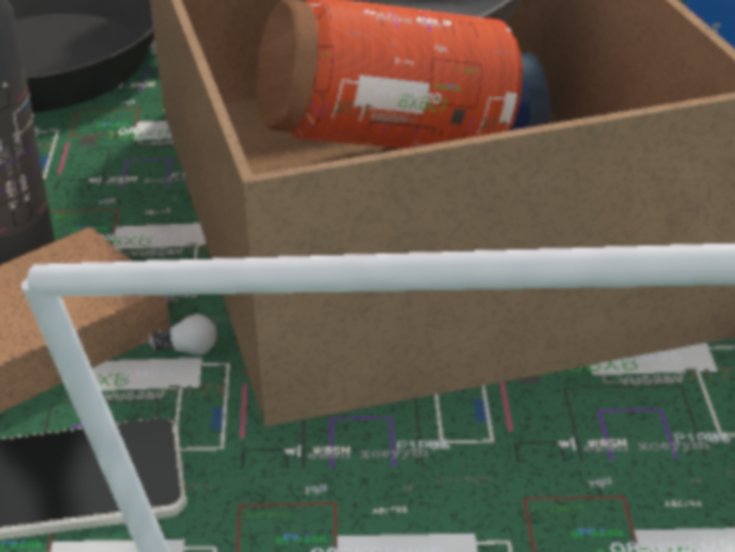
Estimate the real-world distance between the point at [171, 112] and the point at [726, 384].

approximately 46.0cm

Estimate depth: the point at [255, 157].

approximately 107.0cm

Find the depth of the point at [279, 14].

approximately 86.4cm

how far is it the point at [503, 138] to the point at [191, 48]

approximately 21.8cm

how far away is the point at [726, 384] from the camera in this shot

approximately 84.9cm

